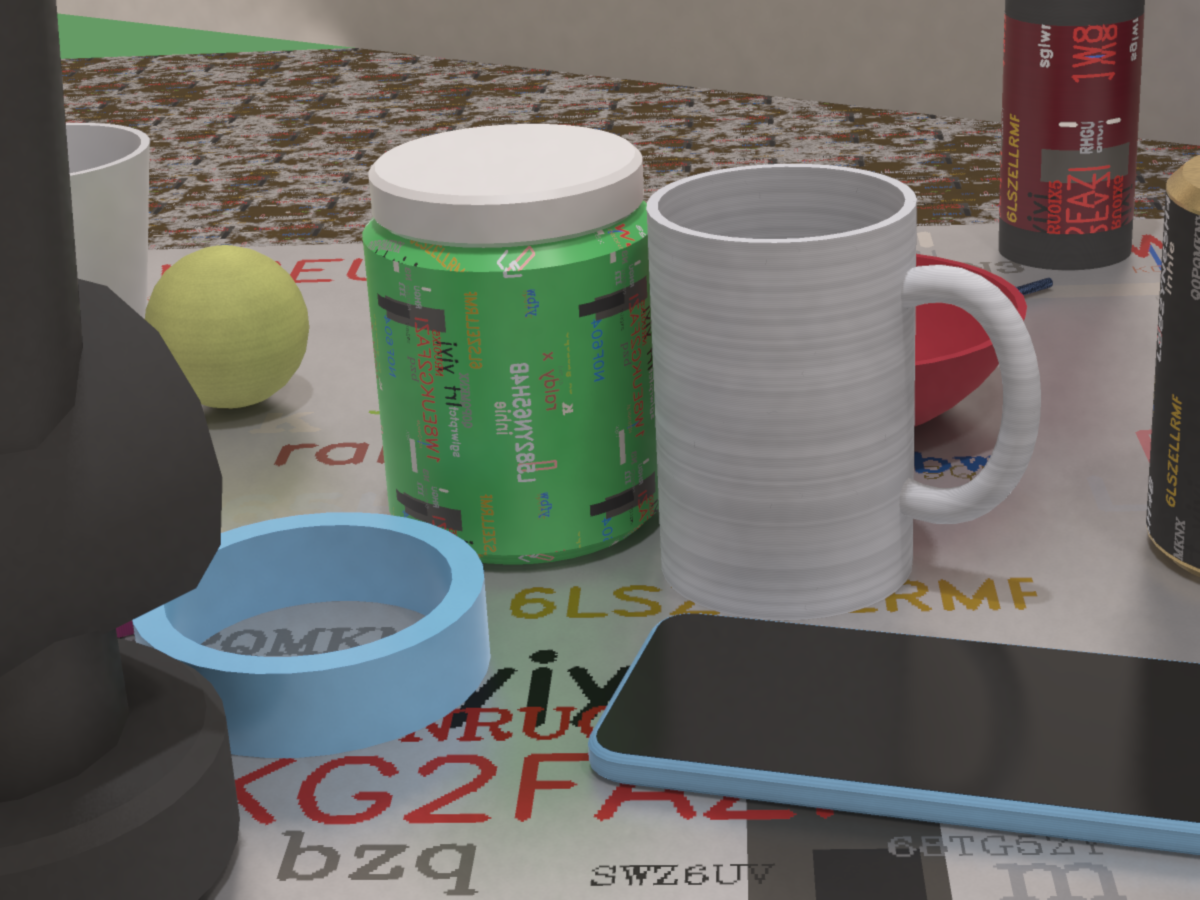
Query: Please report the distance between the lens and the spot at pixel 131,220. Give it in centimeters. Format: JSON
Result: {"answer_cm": 75.7}
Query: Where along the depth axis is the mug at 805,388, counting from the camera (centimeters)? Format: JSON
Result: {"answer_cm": 55.3}
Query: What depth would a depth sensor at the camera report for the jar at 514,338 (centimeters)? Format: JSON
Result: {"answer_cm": 58.5}
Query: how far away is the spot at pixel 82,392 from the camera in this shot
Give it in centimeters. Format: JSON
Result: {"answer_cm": 43.8}
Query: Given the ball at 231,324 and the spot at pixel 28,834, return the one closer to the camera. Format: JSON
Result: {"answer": "spot at pixel 28,834"}
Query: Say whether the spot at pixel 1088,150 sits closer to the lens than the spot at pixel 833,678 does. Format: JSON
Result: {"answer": false}
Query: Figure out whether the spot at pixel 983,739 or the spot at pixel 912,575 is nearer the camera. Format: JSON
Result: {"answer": "spot at pixel 983,739"}
